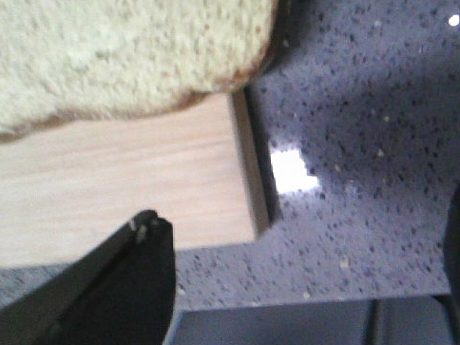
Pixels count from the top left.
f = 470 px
How far is the bread at (x=138, y=2) from my fingertips (m)? Reply in plain English.
Straight-line range from the fingertips to the bread at (x=138, y=2): 0.110 metres.
How far is the cutting board at (x=72, y=181) from my fingertips (m)? Reply in plain English.
Straight-line range from the fingertips to the cutting board at (x=72, y=181): 0.137 metres.
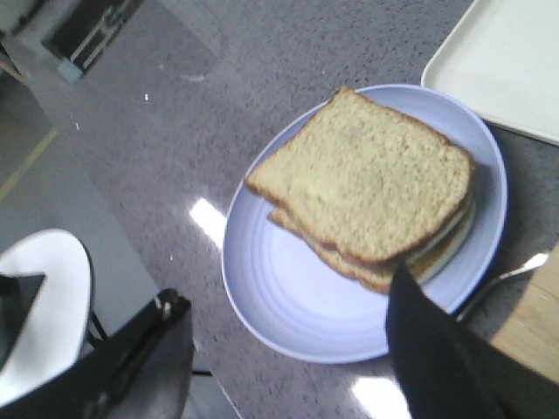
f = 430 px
How far is the bread at (x=368, y=179) from my fingertips (m)? Reply in plain English.
Straight-line range from the fingertips to the bread at (x=368, y=179): 0.171 metres.
How far is the white tray at (x=495, y=63) from my fingertips (m)? Reply in plain English.
Straight-line range from the fingertips to the white tray at (x=495, y=63): 0.285 metres.
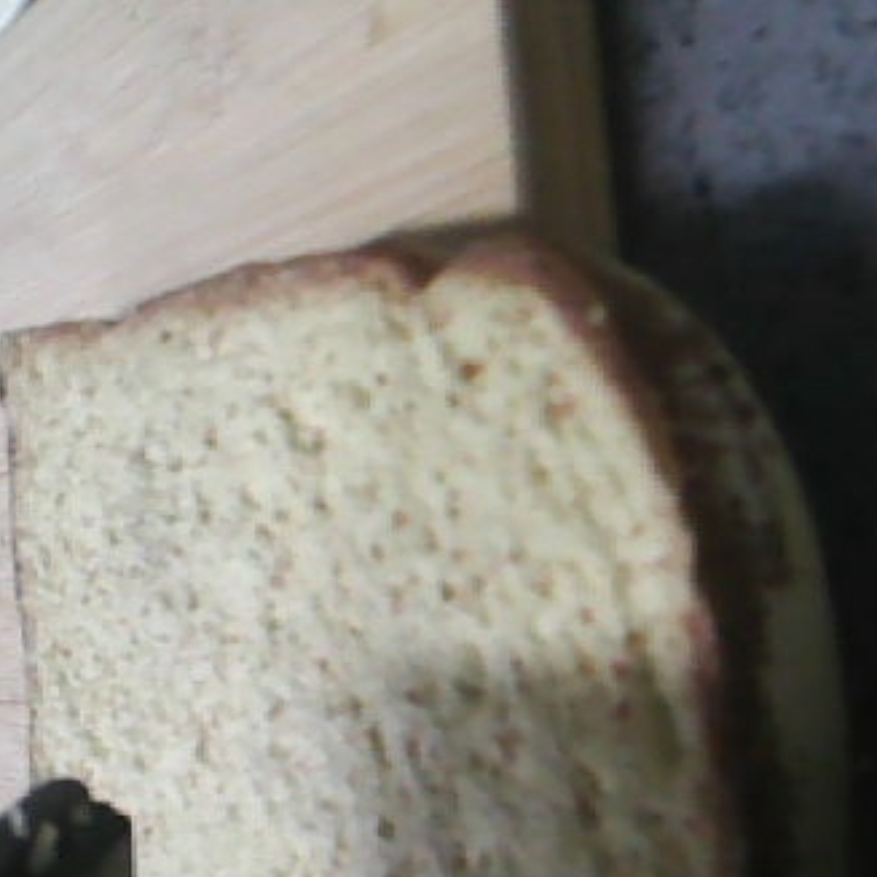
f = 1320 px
How far is the bread at (x=376, y=628) from my fingertips (m)? Reply in plain English.
Straight-line range from the fingertips to the bread at (x=376, y=628): 0.034 metres.
How far is the cutting board at (x=264, y=73) from my fingertips (m)? Reply in plain English.
Straight-line range from the fingertips to the cutting board at (x=264, y=73): 0.123 metres.
